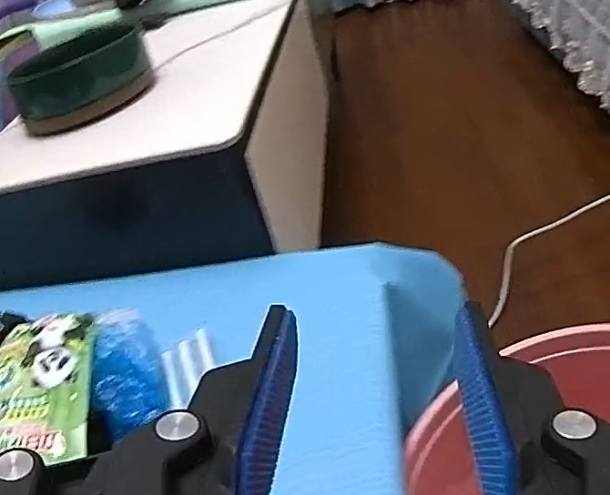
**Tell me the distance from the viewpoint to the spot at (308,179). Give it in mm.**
636 mm from the camera.

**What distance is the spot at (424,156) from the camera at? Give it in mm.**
1086 mm or so.

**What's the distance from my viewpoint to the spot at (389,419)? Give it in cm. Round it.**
The spot at (389,419) sits about 28 cm away.

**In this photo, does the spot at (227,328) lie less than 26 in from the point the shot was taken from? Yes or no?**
yes

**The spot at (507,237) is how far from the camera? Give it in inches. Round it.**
Around 33 in.

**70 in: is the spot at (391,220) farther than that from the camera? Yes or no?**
no

